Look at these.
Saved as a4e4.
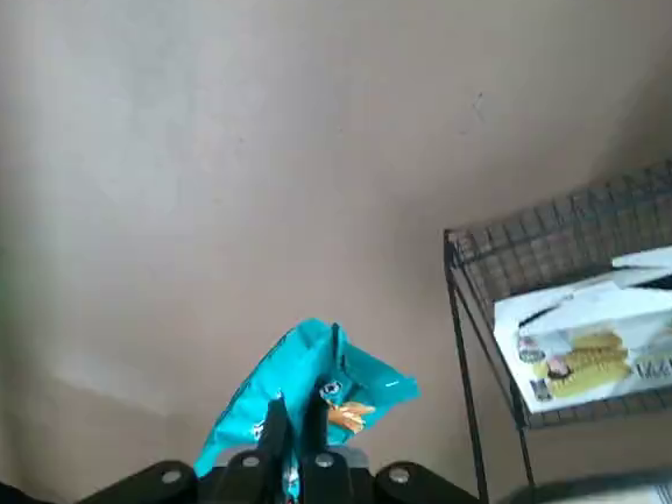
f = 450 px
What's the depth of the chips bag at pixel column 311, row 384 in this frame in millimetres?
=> 145 millimetres
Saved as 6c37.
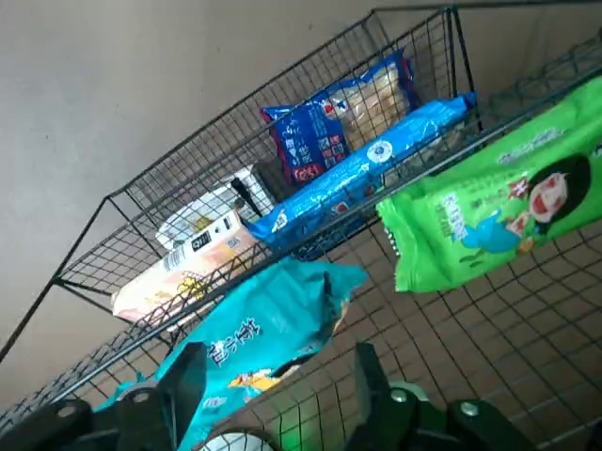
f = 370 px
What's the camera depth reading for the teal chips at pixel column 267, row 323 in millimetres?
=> 148 millimetres
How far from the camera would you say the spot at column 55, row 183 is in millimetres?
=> 515 millimetres
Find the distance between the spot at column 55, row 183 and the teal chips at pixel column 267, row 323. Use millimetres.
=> 509 millimetres
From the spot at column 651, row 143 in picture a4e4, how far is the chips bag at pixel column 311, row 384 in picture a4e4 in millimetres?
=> 315 millimetres
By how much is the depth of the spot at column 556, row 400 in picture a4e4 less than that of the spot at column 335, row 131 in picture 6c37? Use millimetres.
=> 72 millimetres
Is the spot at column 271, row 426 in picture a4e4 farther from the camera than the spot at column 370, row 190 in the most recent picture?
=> No
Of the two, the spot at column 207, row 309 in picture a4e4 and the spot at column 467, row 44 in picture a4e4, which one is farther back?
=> The spot at column 207, row 309 in picture a4e4
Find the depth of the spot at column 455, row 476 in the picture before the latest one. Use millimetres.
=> 502 millimetres
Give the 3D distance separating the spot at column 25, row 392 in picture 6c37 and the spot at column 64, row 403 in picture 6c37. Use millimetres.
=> 700 millimetres
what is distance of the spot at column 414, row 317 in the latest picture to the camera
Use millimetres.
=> 587 millimetres
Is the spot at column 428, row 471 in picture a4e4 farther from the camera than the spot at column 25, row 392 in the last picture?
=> No
